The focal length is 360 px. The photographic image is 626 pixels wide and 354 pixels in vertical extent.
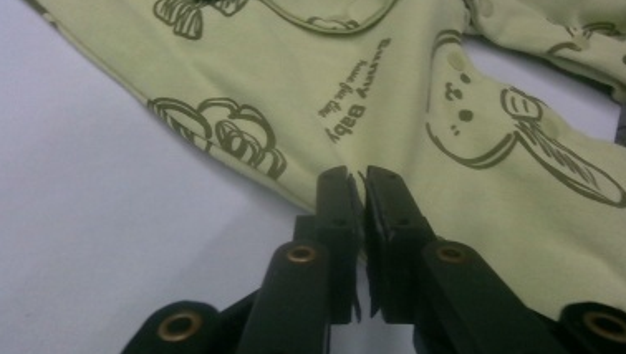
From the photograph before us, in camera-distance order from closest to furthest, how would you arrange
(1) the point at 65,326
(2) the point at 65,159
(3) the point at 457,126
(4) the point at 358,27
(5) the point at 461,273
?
(5) the point at 461,273
(1) the point at 65,326
(2) the point at 65,159
(3) the point at 457,126
(4) the point at 358,27

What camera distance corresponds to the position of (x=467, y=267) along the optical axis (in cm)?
6.4

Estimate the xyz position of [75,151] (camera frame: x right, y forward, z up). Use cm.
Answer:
(-8.0, 12.2, 0.9)

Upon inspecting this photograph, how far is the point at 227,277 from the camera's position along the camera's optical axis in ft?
0.358

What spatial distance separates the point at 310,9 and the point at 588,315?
15.7 cm

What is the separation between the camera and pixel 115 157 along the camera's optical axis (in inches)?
4.83

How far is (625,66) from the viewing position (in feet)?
0.560

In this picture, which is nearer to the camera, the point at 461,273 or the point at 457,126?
the point at 461,273

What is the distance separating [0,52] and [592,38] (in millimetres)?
265

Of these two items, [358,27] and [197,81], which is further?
[358,27]

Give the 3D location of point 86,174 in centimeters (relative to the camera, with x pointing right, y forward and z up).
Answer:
(-7.4, 11.8, 0.1)

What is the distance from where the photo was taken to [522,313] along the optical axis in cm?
5.3

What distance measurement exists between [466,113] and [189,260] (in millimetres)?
118

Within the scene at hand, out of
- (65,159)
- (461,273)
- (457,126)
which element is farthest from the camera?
(457,126)

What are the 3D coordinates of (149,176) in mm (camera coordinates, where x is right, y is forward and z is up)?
(-54, 121, 0)

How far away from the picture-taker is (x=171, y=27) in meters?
0.144

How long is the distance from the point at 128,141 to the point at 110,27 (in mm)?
48

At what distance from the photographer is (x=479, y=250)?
106 millimetres

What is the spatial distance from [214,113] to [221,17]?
0.193 feet

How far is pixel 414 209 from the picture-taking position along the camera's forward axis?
0.264 ft

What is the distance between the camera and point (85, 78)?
13.6cm

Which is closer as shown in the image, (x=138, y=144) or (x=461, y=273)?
(x=461, y=273)

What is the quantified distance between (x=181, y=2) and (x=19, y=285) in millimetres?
121
